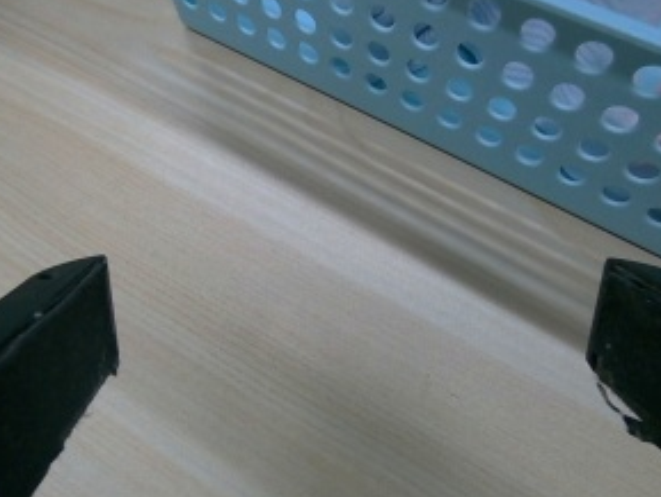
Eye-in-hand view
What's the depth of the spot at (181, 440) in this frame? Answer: Roughly 157 millimeters.
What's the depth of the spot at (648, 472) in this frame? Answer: Roughly 155 millimeters.
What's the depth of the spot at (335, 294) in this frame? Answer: Roughly 177 millimeters.
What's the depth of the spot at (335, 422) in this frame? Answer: Roughly 160 millimeters.
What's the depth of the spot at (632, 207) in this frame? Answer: Roughly 166 millimeters.
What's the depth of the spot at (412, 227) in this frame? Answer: Roughly 187 millimeters.
